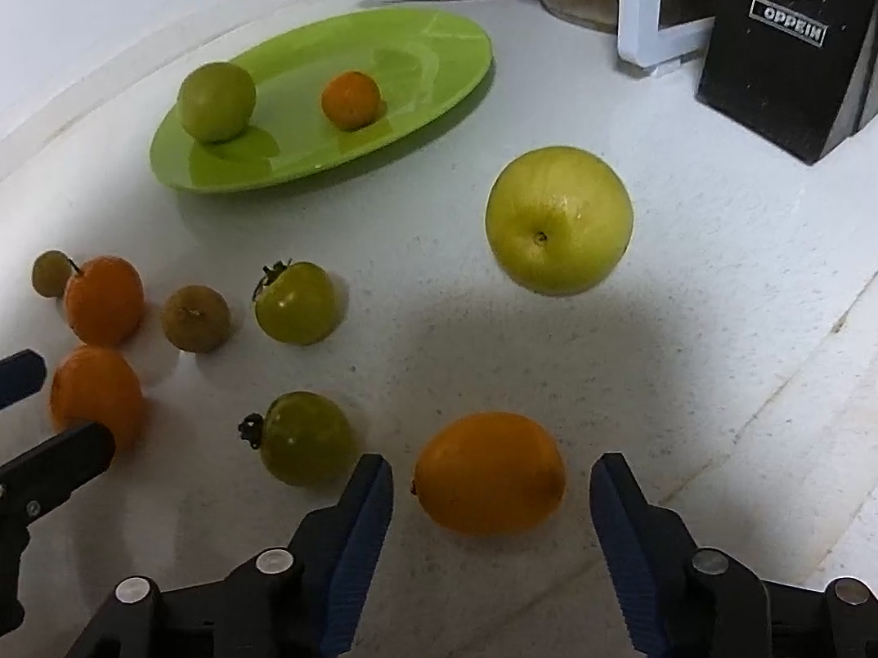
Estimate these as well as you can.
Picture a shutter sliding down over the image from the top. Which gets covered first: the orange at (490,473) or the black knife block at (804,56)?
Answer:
the black knife block
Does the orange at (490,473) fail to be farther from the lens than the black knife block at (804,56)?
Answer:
yes
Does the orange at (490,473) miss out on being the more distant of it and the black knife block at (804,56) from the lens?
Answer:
yes
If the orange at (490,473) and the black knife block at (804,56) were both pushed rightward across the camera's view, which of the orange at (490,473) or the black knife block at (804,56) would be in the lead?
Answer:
the black knife block
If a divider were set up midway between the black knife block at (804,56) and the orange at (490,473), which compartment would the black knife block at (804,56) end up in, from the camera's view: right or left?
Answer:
right
